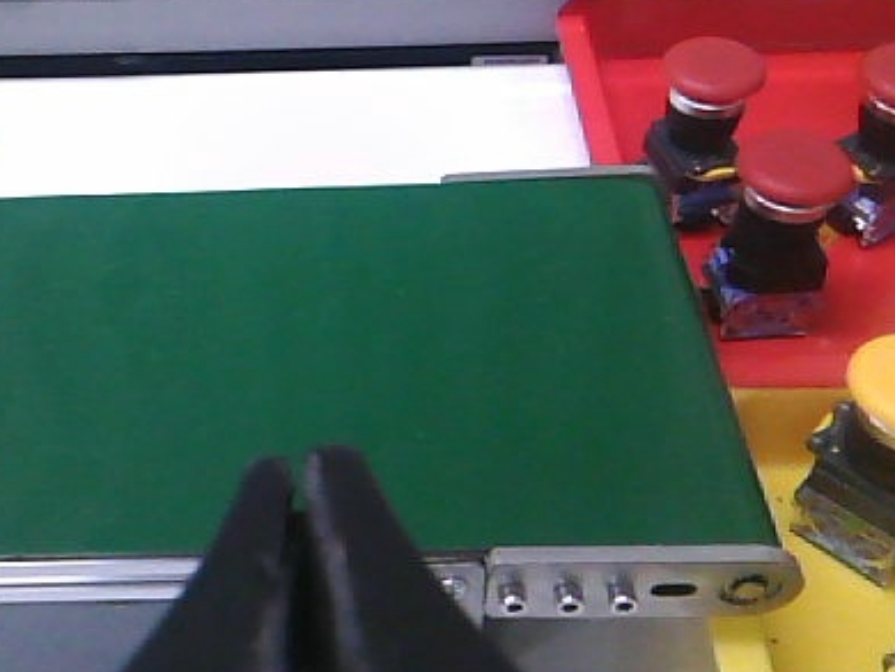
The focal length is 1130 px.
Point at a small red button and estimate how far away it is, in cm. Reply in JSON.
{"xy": [707, 67], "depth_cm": 43.3}
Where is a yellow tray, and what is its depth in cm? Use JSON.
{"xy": [799, 663], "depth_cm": 34.0}
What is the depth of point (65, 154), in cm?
54.5
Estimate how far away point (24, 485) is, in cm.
32.2
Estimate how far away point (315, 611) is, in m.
0.088
